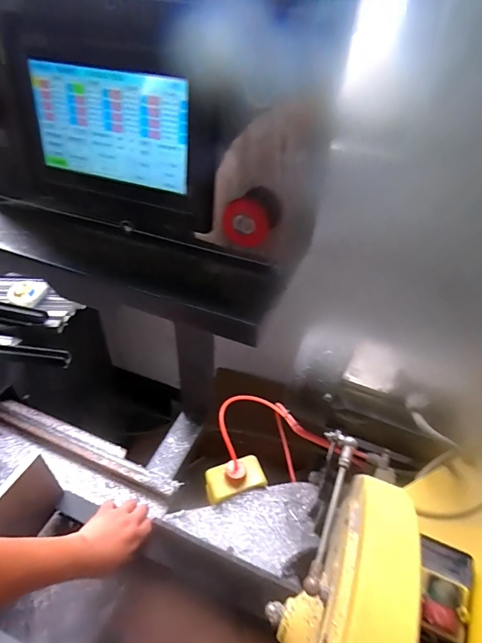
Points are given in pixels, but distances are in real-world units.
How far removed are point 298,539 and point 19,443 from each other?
551 millimetres

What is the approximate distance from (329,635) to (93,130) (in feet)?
1.532

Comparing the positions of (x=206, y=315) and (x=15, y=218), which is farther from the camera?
(x=15, y=218)

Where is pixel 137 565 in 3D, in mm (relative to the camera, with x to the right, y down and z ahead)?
(-159, 373, 588)

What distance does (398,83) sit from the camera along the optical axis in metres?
0.809

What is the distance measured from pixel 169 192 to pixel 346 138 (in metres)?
0.681

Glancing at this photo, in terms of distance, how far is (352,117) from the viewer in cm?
83.7

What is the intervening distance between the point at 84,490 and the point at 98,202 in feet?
1.739

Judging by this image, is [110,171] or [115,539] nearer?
[110,171]

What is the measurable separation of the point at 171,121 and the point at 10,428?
0.716 m

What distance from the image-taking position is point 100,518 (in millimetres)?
577

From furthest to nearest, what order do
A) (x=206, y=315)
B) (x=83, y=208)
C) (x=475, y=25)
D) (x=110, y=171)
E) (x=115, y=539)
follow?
(x=475, y=25)
(x=115, y=539)
(x=83, y=208)
(x=110, y=171)
(x=206, y=315)

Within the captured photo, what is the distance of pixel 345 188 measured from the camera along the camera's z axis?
0.984 m

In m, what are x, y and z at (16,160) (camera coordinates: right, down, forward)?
(-0.240, -0.173, 0.412)

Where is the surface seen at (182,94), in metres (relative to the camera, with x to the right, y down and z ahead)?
(-0.046, -0.181, 0.306)

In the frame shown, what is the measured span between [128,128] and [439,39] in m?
0.756

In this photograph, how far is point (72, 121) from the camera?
355 mm

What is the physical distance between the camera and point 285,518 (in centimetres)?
63.8

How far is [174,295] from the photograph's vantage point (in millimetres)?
356

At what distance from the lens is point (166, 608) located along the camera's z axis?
56.2cm

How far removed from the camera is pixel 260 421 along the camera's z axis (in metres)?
1.199

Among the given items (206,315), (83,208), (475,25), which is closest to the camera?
(206,315)

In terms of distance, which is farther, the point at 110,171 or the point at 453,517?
the point at 453,517
